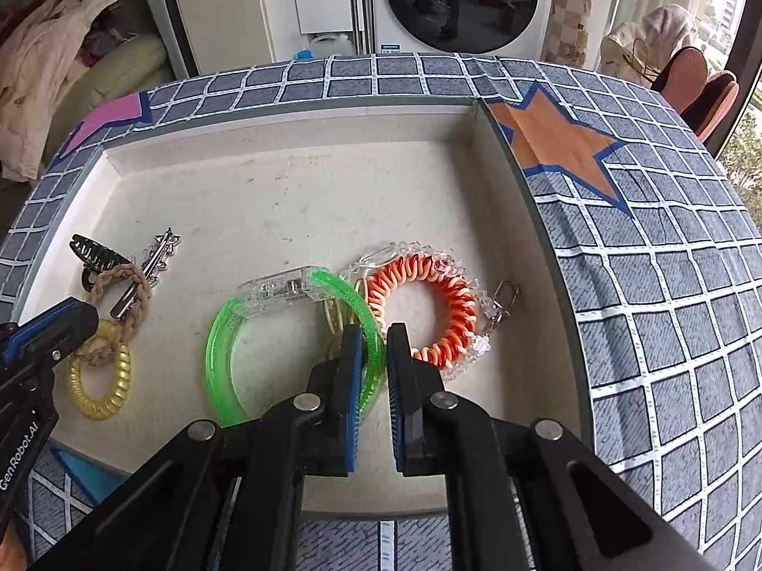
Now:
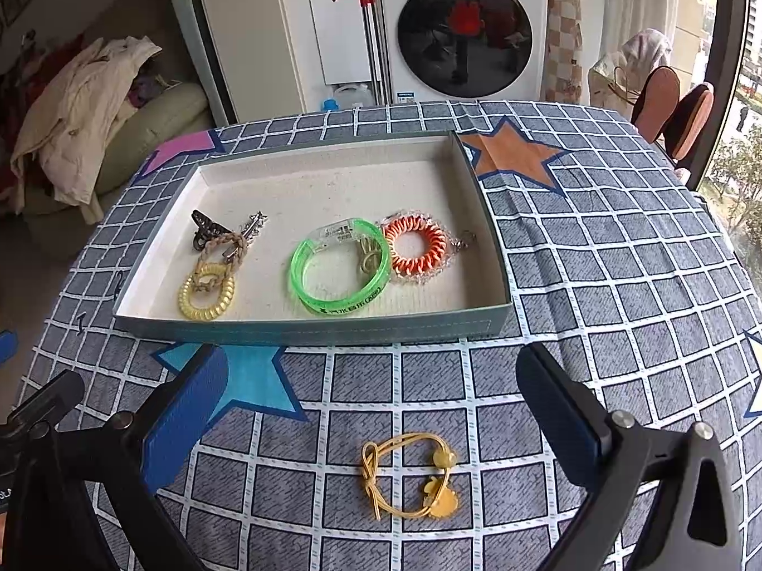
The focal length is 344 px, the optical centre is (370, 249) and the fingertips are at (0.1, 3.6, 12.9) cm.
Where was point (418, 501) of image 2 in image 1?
out of view
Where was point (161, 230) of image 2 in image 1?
[52, 246]
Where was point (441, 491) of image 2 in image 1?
out of view
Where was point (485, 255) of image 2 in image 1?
[544, 341]
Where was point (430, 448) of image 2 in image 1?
out of view
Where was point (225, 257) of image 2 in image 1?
[114, 315]
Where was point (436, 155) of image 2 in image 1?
[449, 133]
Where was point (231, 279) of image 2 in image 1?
[125, 355]
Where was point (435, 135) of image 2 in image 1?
[445, 103]
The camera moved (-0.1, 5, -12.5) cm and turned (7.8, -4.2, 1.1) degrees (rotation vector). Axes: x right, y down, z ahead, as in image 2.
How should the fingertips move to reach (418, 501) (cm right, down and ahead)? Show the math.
In image 1: out of view, so can't triangulate
Estimated depth: about 14.8 cm
Right of the camera: about 2.6 cm
Down from the camera: about 13.7 cm
Offset = (right, down, depth) - fingertips = (2.6, 13.7, 14.8) - (0.1, 3.6, 12.9) = (2.5, 10.1, 1.9) cm
Between the fingers? no
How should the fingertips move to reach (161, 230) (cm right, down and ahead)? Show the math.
In image 1: (52, 246)
Lens distortion: too large to triangulate
Estimated depth: about 29.1 cm
Right of the camera: about -20.4 cm
Down from the camera: about -1.9 cm
Offset = (right, down, depth) - fingertips = (-20.4, -1.9, 29.1) - (0.1, 3.6, 12.9) = (-20.5, -5.5, 16.2) cm
Between the fingers? no
